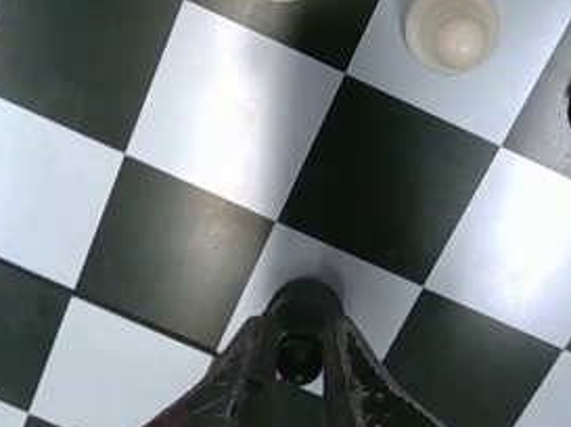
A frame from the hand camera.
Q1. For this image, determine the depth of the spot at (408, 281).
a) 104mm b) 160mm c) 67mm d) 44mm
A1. b) 160mm

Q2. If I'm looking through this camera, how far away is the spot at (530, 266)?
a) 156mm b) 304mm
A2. a) 156mm

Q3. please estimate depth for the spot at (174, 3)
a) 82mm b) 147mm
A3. b) 147mm

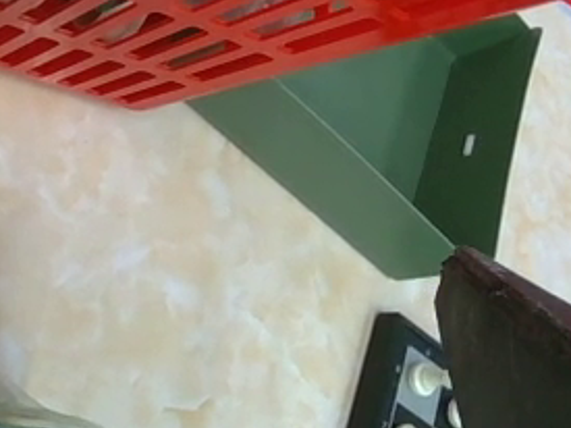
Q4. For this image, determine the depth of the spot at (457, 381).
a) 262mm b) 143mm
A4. b) 143mm

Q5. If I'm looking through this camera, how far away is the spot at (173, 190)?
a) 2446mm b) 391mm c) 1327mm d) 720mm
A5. b) 391mm

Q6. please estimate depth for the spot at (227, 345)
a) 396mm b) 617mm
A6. a) 396mm

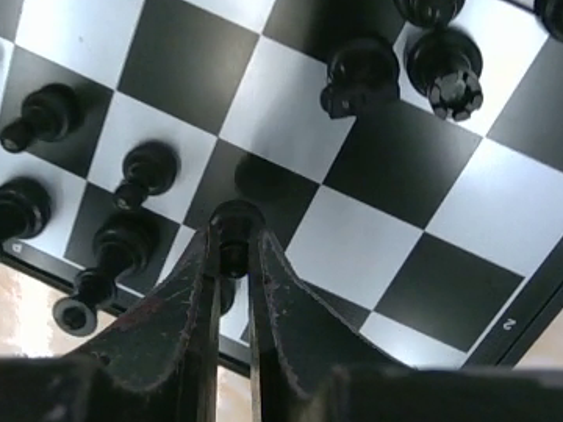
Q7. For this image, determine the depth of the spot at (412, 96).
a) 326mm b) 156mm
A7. b) 156mm

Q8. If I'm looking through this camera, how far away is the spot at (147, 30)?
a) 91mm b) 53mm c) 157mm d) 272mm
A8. c) 157mm

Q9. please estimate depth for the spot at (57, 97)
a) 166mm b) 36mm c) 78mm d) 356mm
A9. a) 166mm

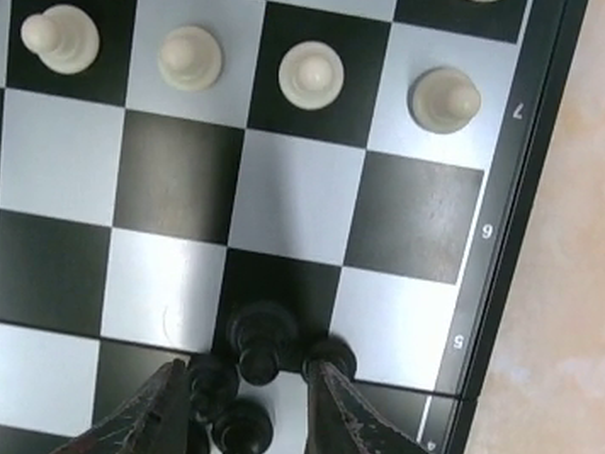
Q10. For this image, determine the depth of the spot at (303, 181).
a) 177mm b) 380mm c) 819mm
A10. a) 177mm

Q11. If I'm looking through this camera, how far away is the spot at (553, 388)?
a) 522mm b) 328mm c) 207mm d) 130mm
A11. c) 207mm

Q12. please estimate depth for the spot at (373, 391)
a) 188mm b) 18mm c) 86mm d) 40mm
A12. a) 188mm

